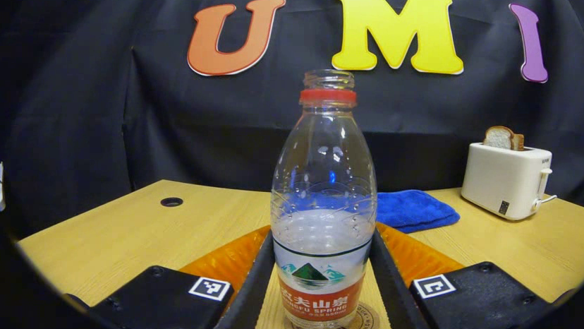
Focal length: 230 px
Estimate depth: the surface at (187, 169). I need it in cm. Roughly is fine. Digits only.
61
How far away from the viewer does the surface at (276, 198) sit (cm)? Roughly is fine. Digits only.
11
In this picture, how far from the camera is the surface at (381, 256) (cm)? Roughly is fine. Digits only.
10
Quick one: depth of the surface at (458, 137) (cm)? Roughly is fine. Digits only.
42
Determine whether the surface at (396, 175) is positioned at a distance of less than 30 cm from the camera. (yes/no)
no
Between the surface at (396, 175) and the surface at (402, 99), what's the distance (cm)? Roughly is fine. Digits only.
20
